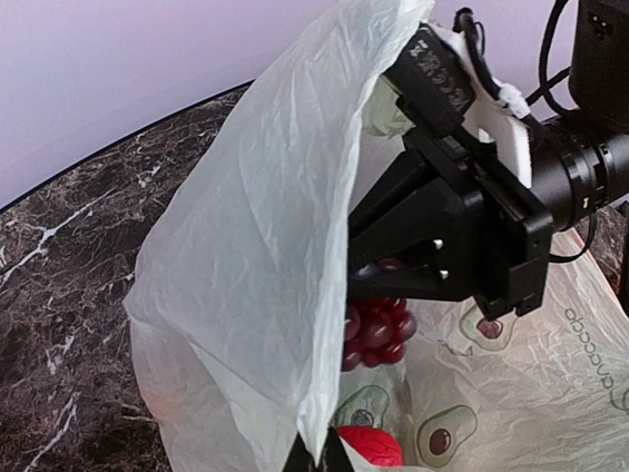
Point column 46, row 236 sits 37 centimeters from the camera.
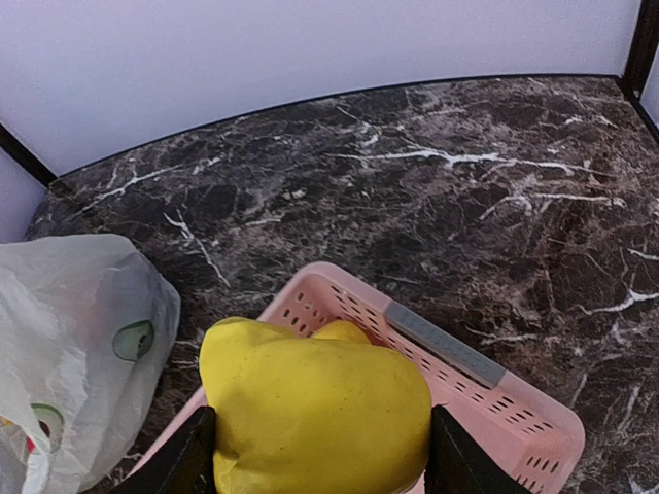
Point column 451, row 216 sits 32 centimeters from the camera.
